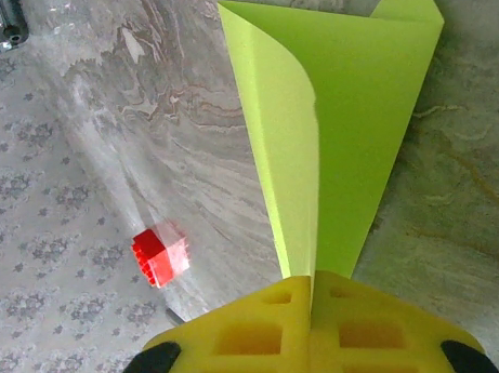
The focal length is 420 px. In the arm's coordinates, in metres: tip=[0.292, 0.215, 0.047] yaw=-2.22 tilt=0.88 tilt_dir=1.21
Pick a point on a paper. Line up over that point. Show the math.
Paper: pixel (329, 83)
Spot straight below the gripper: (405, 218)
Gap right in the picture ≈ -0.015 m
Gap up in the picture ≈ 0.039 m
Picture right, in the arm's axes = (cos(yaw), sin(yaw)) = (cos(-2.22), sin(-2.22)) = (-0.605, -0.797)
Picture up, in the arm's axes = (-sin(yaw), cos(yaw)) = (0.797, -0.605)
Move = gap right × picture right + gap up × picture up = -0.015 × (-0.605, -0.797) + 0.039 × (0.797, -0.605) = (0.040, -0.012) m
Target = tip + move = (0.292, 0.215) + (0.040, -0.012) = (0.332, 0.203) m
Distance to move = √(0.040² + (-0.012)²) = 0.042 m
Already lined up (within 0.02 m)? 0.042 ≥ 0.02, so no
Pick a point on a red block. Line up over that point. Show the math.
Red block: pixel (160, 251)
Spot straight below the gripper: (405, 218)
Gap right in the picture ≈ -0.252 m
Gap up in the picture ≈ -0.257 m
Picture right, in the arm's axes = (cos(yaw), sin(yaw)) = (cos(-2.22), sin(-2.22)) = (-0.605, -0.797)
Picture up, in the arm's axes = (-sin(yaw), cos(yaw)) = (0.797, -0.605)
Move = gap right × picture right + gap up × picture up = -0.252 × (-0.605, -0.797) + (-0.257) × (0.797, -0.605) = (-0.052, 0.356) m
Target = tip + move = (0.292, 0.215) + (-0.052, 0.356) = (0.240, 0.571) m
Distance to move = √((-0.052)² + 0.356²) = 0.360 m
Already lined up (within 0.02 m)? 0.360 ≥ 0.02, so no
